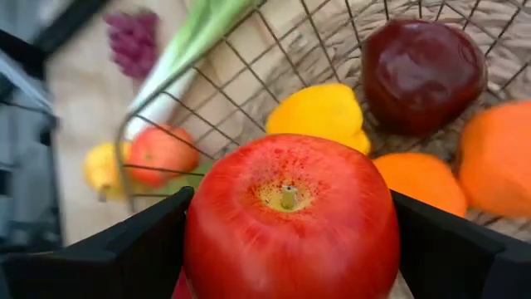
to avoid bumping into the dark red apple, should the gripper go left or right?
Left
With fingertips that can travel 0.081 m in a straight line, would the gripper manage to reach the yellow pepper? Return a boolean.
False
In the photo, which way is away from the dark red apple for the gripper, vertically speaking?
Down
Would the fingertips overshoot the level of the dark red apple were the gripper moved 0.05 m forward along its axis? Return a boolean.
False
